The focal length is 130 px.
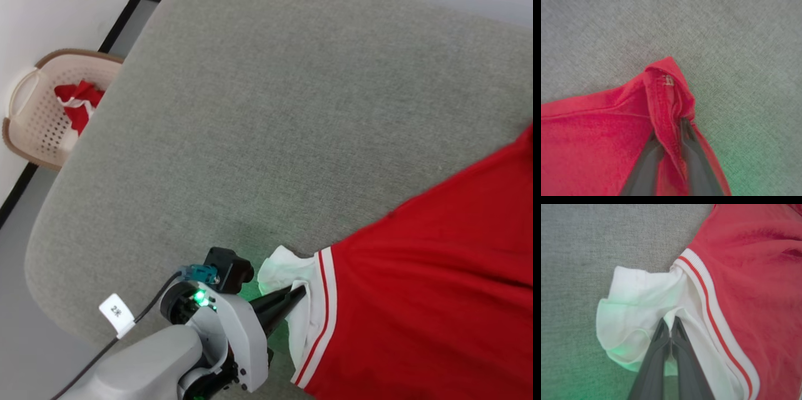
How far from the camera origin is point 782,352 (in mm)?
119

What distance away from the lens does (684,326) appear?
0.091 meters

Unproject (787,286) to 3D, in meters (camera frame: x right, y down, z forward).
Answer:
(0.119, -0.016, 0.132)

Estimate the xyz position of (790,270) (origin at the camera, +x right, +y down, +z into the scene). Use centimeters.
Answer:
(13.0, -3.4, 13.8)

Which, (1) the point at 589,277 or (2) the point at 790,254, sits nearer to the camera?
(1) the point at 589,277

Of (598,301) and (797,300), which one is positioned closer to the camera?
(598,301)

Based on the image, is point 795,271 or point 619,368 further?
point 795,271

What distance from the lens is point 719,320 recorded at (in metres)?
0.099

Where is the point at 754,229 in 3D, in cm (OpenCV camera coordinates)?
(8.0, -7.0, 12.3)

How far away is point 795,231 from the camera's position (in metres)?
0.138

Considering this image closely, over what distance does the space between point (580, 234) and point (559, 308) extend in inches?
2.00

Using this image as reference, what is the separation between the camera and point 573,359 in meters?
0.077

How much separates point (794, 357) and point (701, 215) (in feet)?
0.524

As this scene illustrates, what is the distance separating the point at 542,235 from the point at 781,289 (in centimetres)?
20.0

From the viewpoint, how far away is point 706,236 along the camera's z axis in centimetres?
11.1

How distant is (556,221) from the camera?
8.4 centimetres

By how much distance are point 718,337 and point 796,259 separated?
13.8cm

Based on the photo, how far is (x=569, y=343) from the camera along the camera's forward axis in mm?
77

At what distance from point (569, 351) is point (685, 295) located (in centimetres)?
8.0

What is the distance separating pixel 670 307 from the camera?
9.3 cm

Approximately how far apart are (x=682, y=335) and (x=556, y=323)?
74 millimetres
